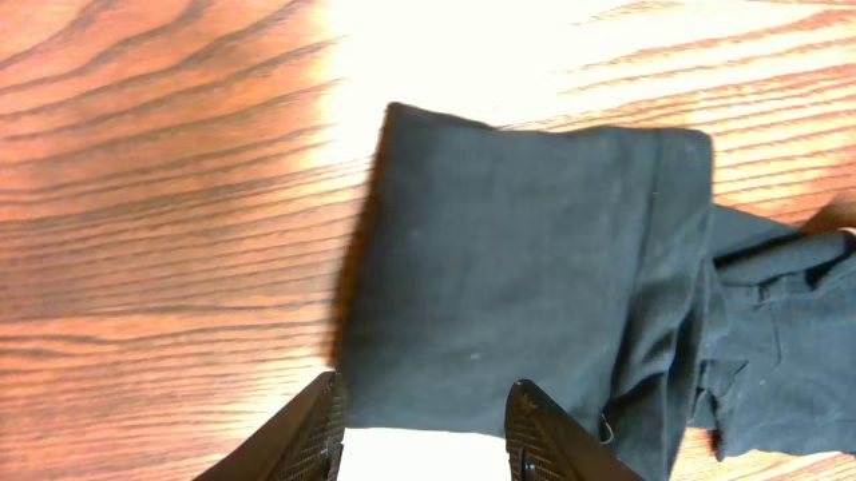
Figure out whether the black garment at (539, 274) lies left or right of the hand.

Right

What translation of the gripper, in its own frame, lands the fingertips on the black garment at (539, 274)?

Right 53 mm, down 34 mm, forward 110 mm

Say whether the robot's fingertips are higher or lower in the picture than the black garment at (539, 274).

Lower

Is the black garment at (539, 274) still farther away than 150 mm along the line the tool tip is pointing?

No

